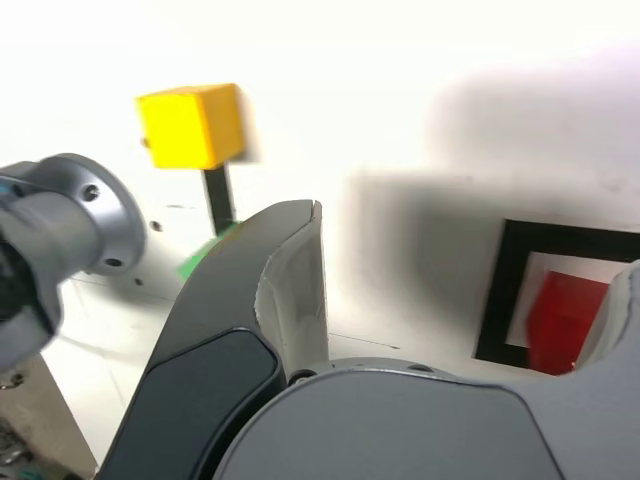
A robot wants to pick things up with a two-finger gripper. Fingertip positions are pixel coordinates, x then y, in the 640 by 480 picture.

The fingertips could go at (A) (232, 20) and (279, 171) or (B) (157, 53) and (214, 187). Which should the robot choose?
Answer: B

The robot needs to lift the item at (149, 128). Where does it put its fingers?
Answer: [[189, 61], [201, 172]]

